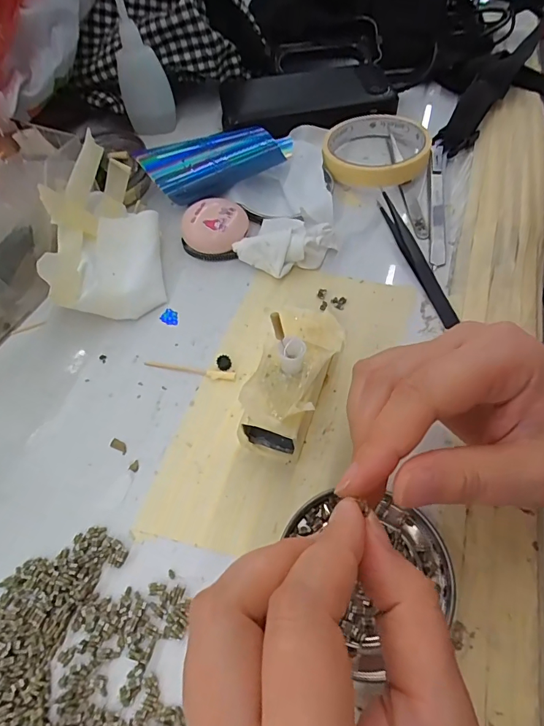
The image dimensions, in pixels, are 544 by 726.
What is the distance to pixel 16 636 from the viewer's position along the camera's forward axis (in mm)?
194

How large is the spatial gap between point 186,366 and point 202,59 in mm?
303

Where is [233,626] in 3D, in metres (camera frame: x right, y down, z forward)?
(-0.010, 0.066, 0.107)

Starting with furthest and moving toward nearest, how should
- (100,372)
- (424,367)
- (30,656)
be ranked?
(100,372), (30,656), (424,367)

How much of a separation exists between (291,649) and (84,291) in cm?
24.1

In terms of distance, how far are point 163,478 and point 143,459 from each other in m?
0.016

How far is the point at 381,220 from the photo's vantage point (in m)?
0.336

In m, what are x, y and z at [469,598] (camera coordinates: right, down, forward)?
(0.091, 0.109, 0.194)

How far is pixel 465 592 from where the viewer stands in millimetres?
195

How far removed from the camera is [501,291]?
0.945 feet

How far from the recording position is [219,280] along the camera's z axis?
31.3cm

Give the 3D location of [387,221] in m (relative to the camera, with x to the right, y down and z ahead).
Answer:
(0.090, -0.110, 0.334)

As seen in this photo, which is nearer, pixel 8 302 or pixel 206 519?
pixel 206 519

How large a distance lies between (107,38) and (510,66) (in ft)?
1.215

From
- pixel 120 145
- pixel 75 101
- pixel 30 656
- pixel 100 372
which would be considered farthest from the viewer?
pixel 75 101

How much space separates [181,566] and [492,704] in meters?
0.147

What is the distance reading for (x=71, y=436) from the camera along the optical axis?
0.251m

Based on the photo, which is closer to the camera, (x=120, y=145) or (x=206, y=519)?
(x=206, y=519)

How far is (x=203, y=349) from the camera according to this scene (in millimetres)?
279

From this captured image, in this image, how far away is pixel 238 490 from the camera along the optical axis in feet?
0.751

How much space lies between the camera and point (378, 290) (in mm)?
296

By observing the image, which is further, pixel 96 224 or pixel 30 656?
pixel 96 224

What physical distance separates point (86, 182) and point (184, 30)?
0.629ft
